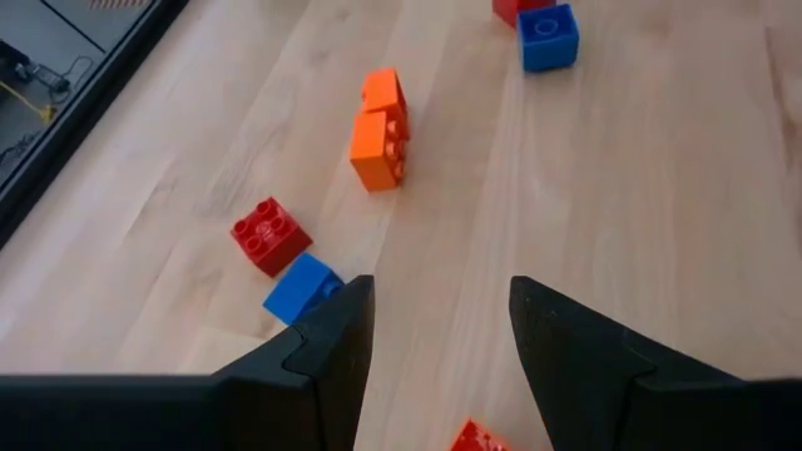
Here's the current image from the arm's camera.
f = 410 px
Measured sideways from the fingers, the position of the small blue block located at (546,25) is 3 inches right.
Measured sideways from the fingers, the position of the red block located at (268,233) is 3 inches left.
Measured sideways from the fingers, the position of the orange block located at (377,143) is 1 inch left.
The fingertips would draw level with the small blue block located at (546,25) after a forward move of 7 inches.
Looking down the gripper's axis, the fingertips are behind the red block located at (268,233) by 4 inches.
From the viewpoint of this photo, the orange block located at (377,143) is 9 inches away.
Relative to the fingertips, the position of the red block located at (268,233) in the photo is higher.
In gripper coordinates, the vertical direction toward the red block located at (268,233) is down.
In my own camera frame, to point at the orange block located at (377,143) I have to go up.
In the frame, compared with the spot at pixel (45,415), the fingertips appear higher.
